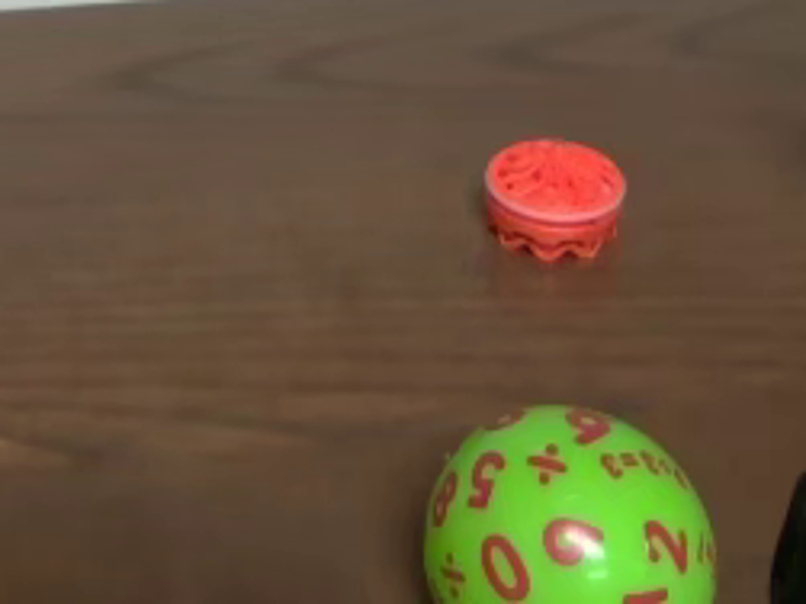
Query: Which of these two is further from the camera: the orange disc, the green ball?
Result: the orange disc
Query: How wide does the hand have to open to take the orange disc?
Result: 49 millimetres
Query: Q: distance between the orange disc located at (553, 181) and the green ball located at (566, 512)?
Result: 191 millimetres
